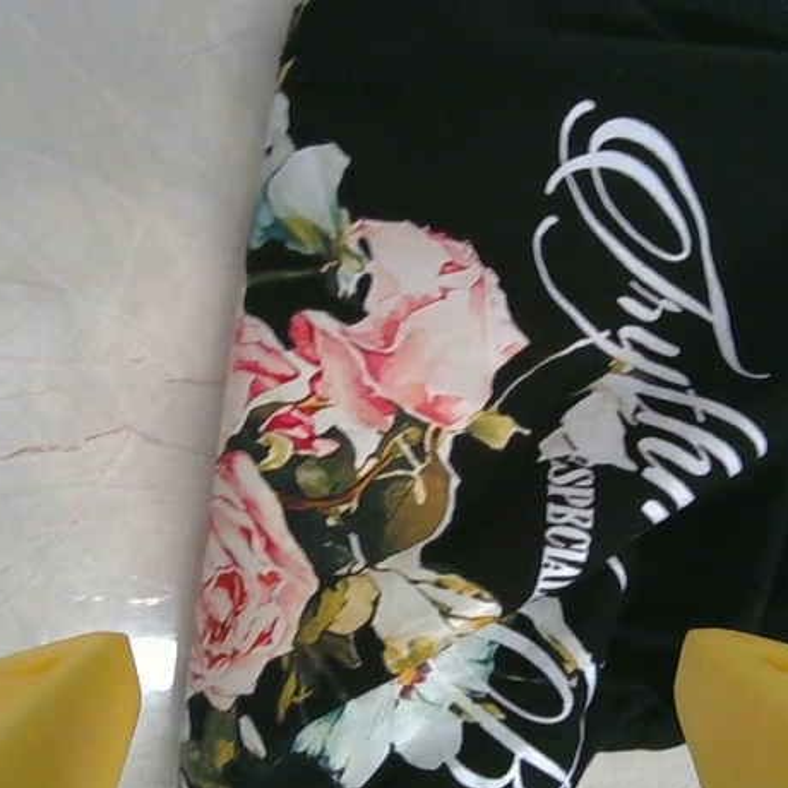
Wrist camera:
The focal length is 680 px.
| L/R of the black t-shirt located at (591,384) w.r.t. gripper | right |
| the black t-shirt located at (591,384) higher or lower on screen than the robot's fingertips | higher |
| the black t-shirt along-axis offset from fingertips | 0.098m |
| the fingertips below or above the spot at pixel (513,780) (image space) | above |
